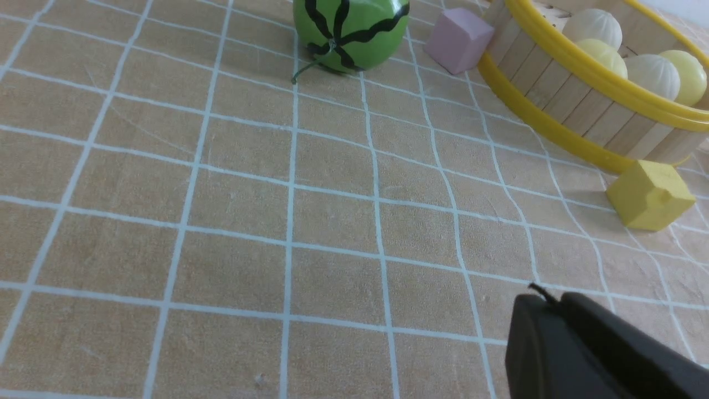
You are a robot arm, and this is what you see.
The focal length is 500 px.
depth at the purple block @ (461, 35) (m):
0.38
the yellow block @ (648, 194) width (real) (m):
0.05
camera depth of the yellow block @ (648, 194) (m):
0.34
